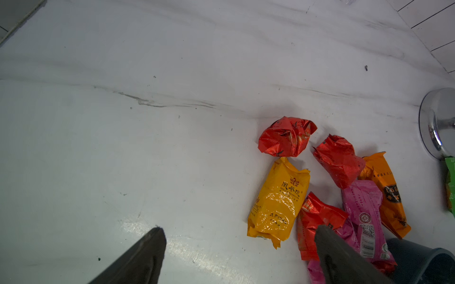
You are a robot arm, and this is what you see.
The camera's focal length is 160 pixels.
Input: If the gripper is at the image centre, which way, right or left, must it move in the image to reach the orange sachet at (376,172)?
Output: right
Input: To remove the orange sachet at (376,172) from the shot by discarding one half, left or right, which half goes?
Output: right
